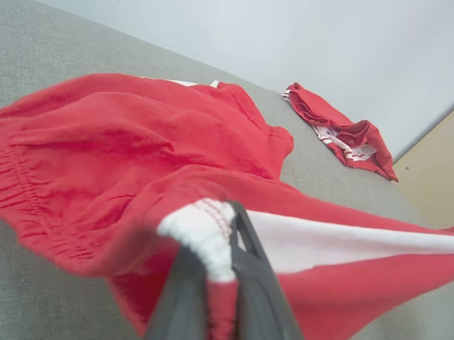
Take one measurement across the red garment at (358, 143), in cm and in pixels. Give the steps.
Actual size ≈ 23.7 cm
Endpoints: (307, 90), (392, 179)
Size in the image = √((392 - 307)² + (179 - 90)²) = 123 px
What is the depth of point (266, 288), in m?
0.070
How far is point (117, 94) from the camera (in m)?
0.235
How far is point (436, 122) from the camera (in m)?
1.260
